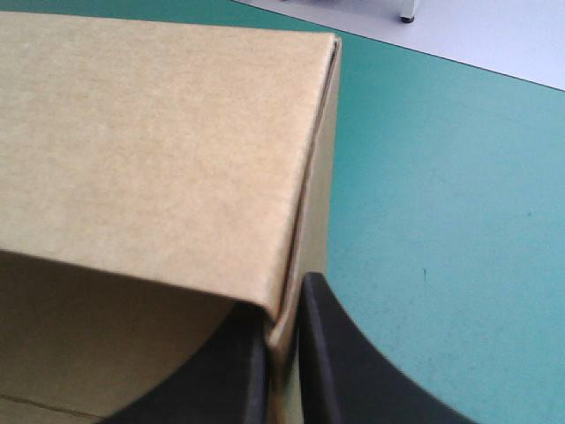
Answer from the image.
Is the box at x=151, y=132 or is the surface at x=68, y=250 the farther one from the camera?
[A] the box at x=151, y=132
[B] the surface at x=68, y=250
[A]
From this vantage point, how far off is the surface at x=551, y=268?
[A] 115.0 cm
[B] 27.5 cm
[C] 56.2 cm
[B]
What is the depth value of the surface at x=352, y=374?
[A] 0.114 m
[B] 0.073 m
[B]
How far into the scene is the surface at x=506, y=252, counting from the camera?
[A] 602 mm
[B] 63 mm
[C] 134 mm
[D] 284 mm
[D]
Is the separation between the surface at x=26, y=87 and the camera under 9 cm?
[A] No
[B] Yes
[A]
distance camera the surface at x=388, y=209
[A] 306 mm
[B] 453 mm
[A]
